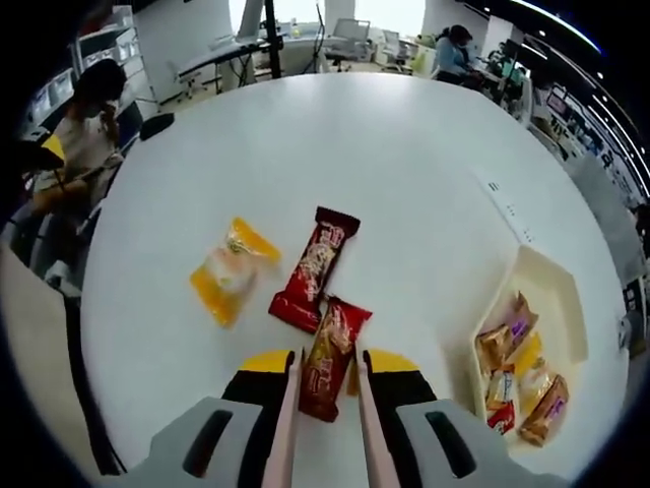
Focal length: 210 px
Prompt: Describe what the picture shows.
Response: A gripper reaches for a red-wrapped snack on a white table in an office, with other wrapped snacks nearby and a cream tray of more on the right.

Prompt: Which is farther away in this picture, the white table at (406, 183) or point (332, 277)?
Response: white table at (406, 183)

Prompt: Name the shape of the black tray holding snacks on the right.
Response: The tray is cream, not black; it's an elongated polygon.

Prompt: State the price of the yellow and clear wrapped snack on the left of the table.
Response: Can't tell from the photo.

